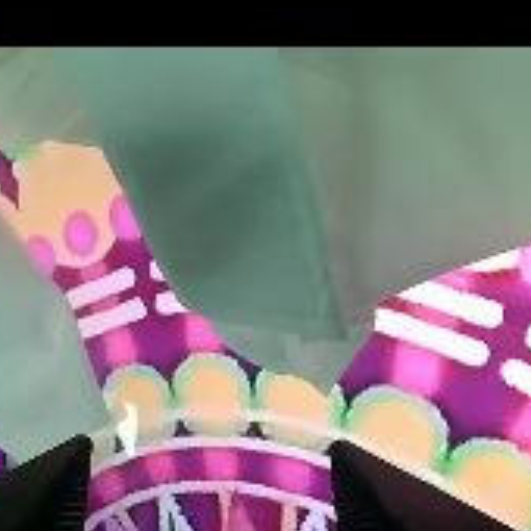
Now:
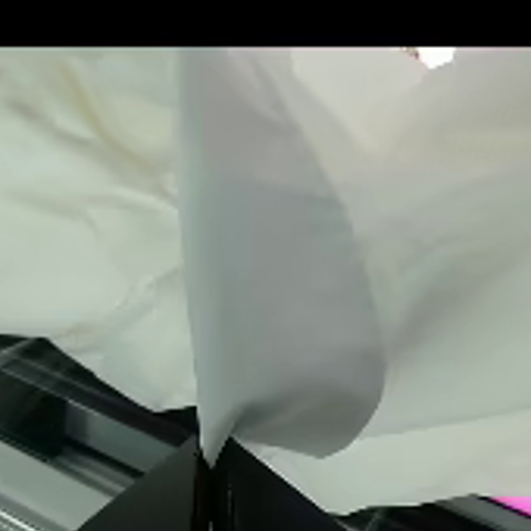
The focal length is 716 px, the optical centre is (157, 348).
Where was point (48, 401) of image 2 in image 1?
out of view
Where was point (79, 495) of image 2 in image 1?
out of view
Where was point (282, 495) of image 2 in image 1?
on the gripper
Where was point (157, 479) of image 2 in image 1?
on the gripper
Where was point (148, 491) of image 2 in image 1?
on the gripper
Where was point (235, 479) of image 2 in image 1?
on the gripper
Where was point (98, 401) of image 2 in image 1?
out of view
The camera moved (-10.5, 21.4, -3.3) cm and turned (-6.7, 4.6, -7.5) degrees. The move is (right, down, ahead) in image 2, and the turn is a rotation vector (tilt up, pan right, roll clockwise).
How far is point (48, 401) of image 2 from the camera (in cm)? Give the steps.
In image 1: out of view, so can't triangulate
Estimated depth ≈ 43.6 cm
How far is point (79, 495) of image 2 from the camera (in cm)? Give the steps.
In image 1: out of view, so can't triangulate
Estimated depth ≈ 44.2 cm
